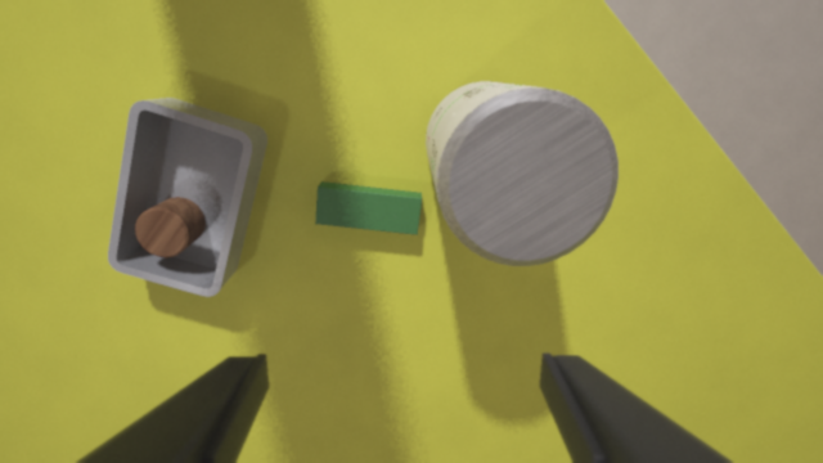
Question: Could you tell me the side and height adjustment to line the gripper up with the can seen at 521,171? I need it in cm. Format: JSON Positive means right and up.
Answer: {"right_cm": 4.1, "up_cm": 3.3}

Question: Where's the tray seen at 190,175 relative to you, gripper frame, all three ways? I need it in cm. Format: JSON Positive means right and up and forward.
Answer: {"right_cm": -12.7, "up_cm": 0.9, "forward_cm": 19.2}

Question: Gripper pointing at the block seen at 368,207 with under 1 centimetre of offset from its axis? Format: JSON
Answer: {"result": false}

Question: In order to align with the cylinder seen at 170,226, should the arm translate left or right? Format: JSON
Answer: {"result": "left"}

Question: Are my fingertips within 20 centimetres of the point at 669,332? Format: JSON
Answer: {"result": false}

